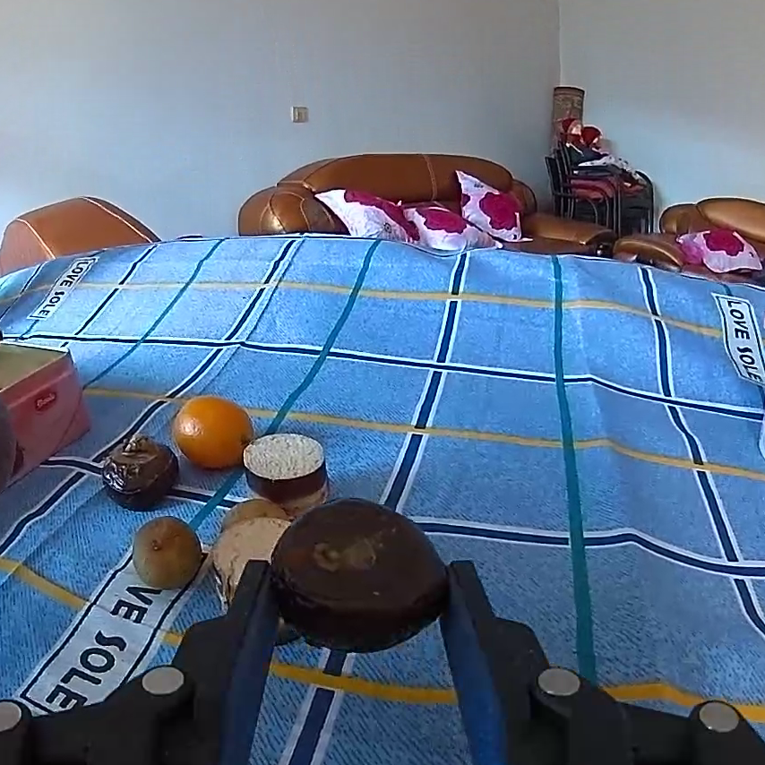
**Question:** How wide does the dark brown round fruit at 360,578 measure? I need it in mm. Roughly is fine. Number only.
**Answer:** 34

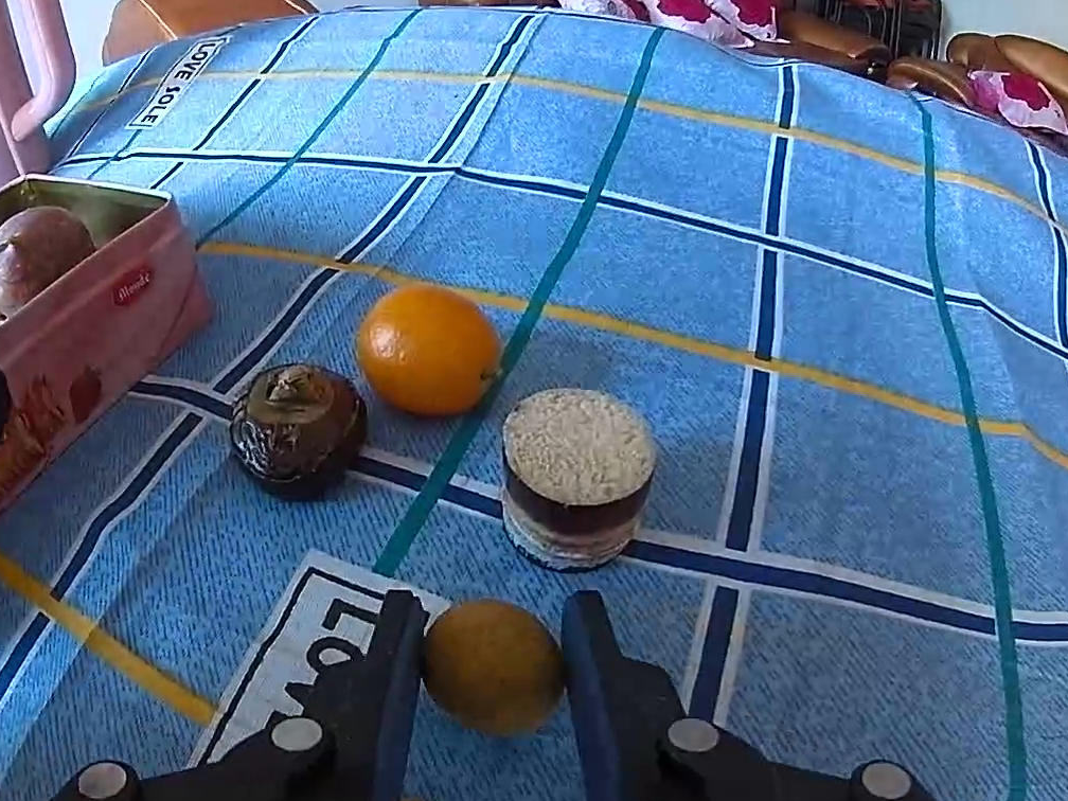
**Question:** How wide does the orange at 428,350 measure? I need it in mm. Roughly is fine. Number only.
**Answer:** 38

